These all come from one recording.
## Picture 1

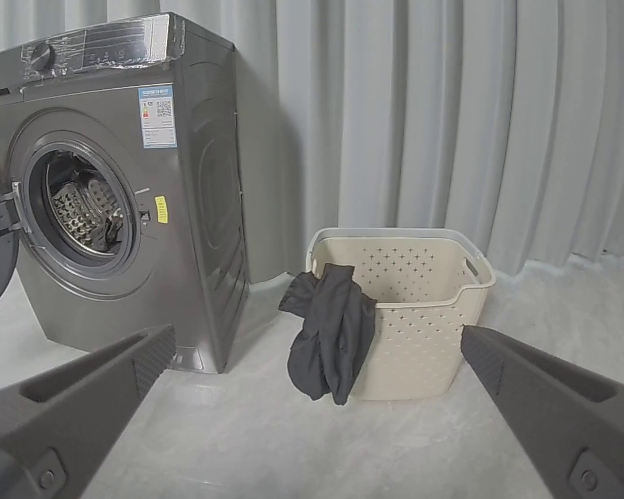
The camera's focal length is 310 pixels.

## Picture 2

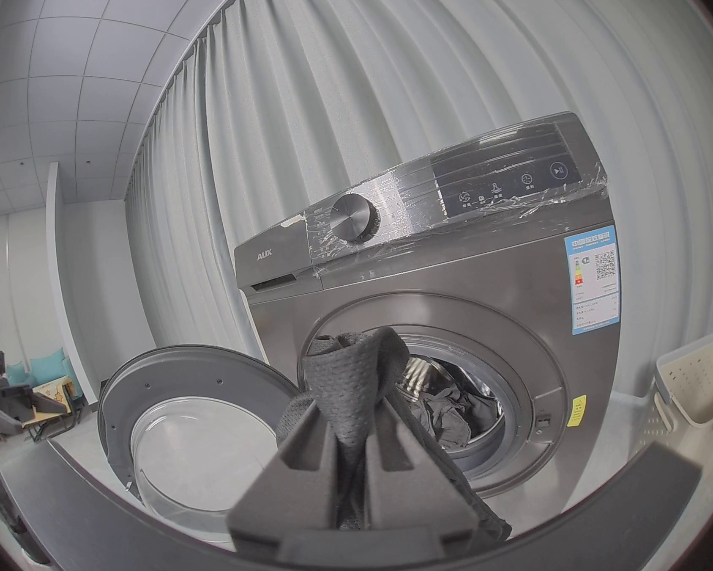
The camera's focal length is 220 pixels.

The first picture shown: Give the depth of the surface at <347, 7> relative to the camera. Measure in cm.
74.0 cm

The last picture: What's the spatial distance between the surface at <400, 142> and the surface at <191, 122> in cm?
148.6 cm

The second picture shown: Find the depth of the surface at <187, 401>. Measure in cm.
28.9 cm

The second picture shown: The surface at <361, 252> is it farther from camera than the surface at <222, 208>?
no

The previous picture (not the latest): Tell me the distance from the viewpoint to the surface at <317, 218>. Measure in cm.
103.9 cm

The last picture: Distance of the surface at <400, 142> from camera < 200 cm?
yes

